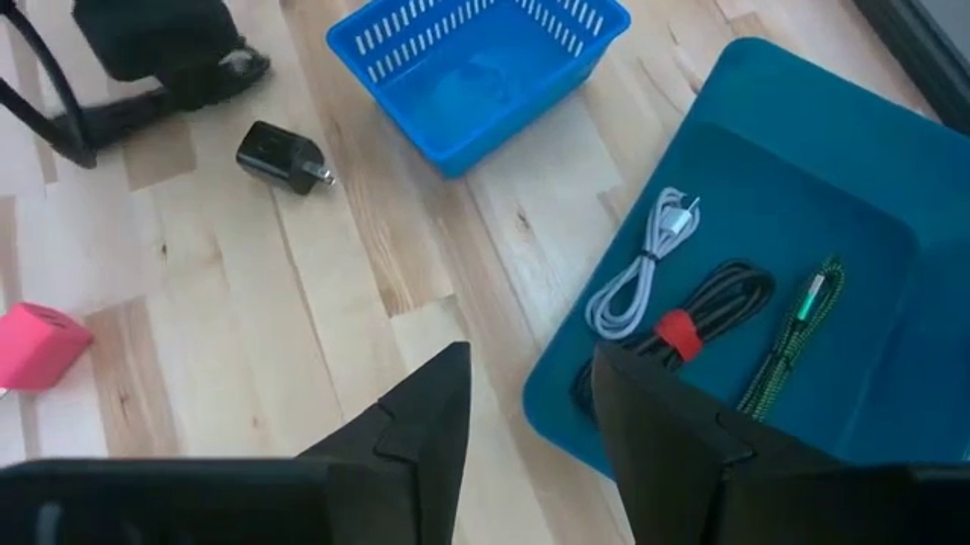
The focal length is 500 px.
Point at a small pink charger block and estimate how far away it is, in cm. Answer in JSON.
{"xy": [46, 339], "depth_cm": 27.2}
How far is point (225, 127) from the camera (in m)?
0.341
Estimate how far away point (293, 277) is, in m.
0.312
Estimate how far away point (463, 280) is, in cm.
31.2
